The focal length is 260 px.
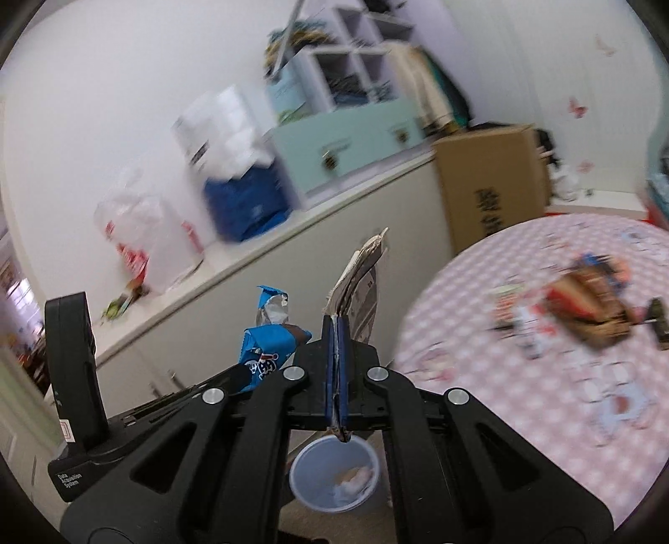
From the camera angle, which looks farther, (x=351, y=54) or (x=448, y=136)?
(x=448, y=136)

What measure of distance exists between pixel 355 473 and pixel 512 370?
77.5 cm

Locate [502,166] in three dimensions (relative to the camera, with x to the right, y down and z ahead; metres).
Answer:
(0.659, -0.358, 0.814)

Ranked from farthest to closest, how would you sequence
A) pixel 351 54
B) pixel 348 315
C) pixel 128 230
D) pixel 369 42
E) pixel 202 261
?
1. pixel 369 42
2. pixel 351 54
3. pixel 202 261
4. pixel 128 230
5. pixel 348 315

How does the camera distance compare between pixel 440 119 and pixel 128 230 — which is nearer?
pixel 128 230

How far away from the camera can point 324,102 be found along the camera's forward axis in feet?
2.717

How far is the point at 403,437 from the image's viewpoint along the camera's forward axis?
0.167 ft

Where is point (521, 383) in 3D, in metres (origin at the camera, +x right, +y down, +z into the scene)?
(0.169, 0.114, 0.168)

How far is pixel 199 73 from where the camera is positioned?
2.697 feet

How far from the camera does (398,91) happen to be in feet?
3.516

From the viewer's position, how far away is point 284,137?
0.745 m

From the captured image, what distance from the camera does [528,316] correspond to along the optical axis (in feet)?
0.746

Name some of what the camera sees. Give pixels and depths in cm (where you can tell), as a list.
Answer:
- mint drawer box (347, 151): 88.9 cm
- blue bag (247, 201): 74.7 cm
- white round bin (335, 477): 64.2 cm
- blue wrapper (268, 347): 17.6 cm
- cardboard box (494, 184): 88.4 cm
- pink checked cloth (544, 398)

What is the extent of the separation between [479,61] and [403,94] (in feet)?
2.221

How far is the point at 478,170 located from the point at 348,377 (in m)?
1.085

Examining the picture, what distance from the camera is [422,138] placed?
1.131 metres

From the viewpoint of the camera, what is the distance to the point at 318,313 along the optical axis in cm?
77.1

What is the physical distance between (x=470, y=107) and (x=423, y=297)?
4.691ft
